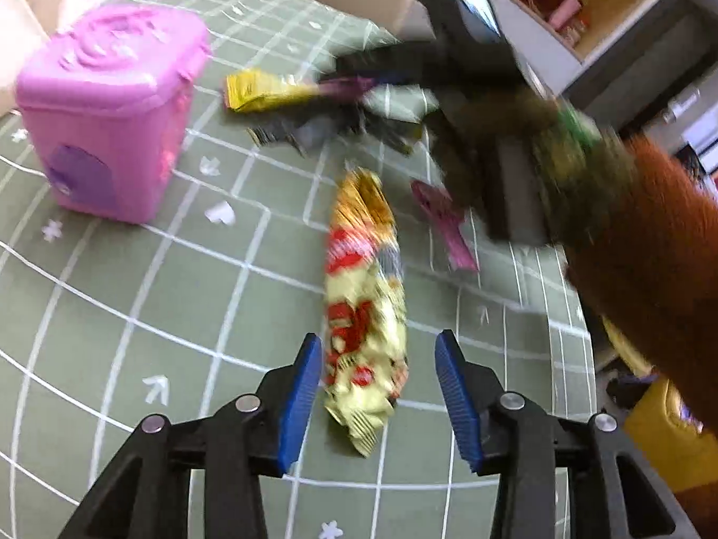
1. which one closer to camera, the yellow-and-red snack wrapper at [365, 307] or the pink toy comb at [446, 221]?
The yellow-and-red snack wrapper is nearer the lens.
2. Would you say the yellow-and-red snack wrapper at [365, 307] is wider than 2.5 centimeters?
yes
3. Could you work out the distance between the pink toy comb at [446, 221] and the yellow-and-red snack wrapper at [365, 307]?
10.4 centimeters or so.
